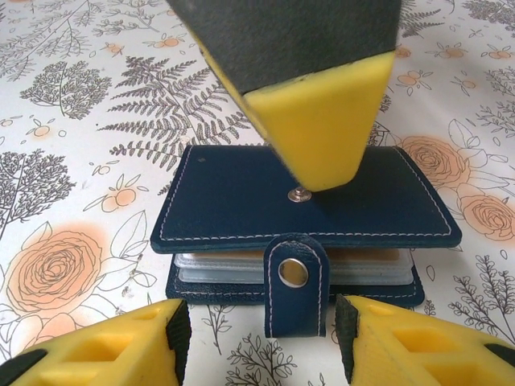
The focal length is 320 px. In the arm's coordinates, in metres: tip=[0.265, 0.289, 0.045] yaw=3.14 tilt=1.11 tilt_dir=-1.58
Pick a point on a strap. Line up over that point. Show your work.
Strap: pixel (297, 285)
Spot straight below the gripper: (262, 326)
Gap right in the picture ≈ 0.011 m
Gap up in the picture ≈ 0.008 m
Picture right, in the arm's axes = (cos(yaw), sin(yaw)) = (cos(3.14), sin(3.14)) = (-1.000, 0.002)
Picture up, in the arm's axes = (-sin(yaw), cos(yaw)) = (-0.002, -1.000)
Move = gap right * picture right + gap up * picture up = 0.011 * (-1.000, 0.002) + 0.008 * (-0.002, -1.000) = (-0.011, -0.008) m
New position = tip + move = (0.265, 0.289) + (-0.011, -0.008) = (0.254, 0.281) m
Length of the move = sqrt((-0.011)^2 + (-0.008)^2) = 0.014 m
Lined up already (within 0.02 m)? 0.014 < 0.02, so yes
